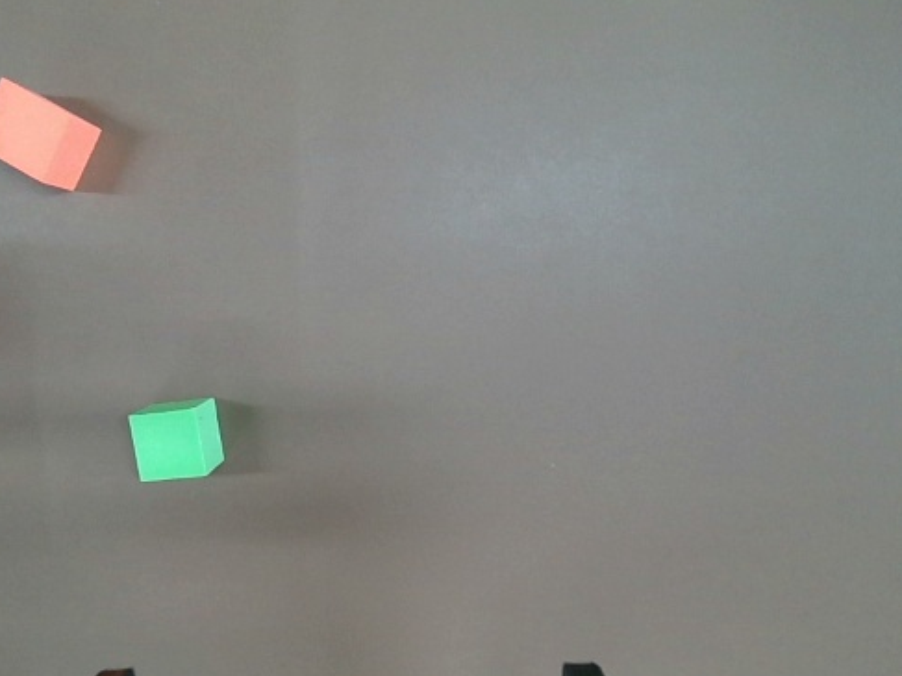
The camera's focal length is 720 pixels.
Prompt: Verify: width of the green cube seen at [175, 434] > 36 mm? Return JSON.
Response: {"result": true}

Prompt: Quick one: depth of the green cube seen at [175, 434]? Measure in mm. Return JSON.
Response: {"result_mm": 620}

Prompt: How far is the orange cube seen at [34, 136] from me, looking through this camera? Measure in mm. Return JSON.
Response: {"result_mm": 576}

